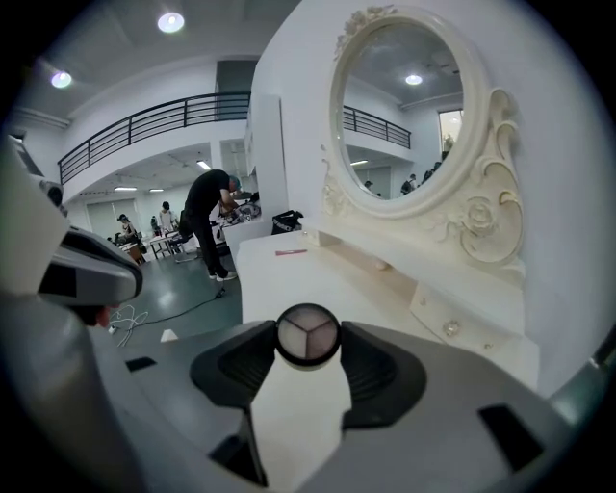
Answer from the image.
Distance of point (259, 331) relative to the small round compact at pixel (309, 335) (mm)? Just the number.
36
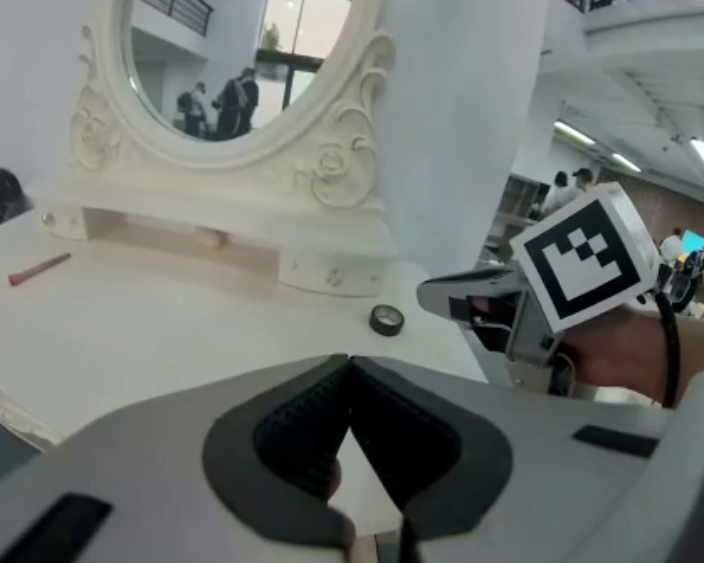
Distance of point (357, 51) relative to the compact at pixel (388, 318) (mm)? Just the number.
419
